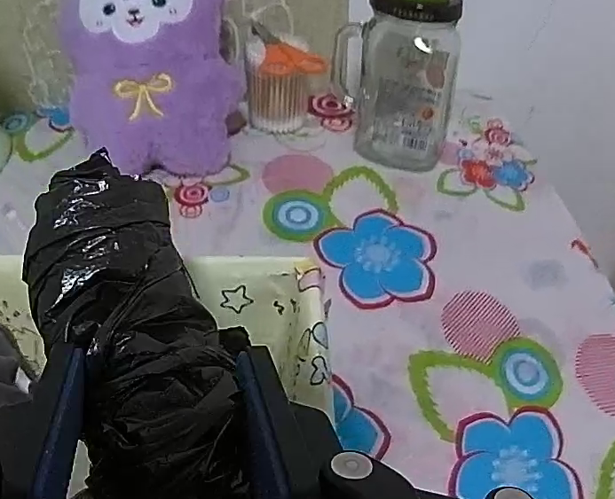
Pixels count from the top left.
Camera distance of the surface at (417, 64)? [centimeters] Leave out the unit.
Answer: 38.6
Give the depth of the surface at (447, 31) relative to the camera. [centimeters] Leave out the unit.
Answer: 37.4
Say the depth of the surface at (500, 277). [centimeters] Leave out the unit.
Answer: 36.4
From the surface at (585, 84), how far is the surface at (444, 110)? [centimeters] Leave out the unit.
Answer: 29.4
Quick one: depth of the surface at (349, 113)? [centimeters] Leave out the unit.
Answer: 51.3
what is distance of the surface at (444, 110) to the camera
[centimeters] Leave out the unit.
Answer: 40.9
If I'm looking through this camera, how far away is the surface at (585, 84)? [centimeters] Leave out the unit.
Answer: 57.1
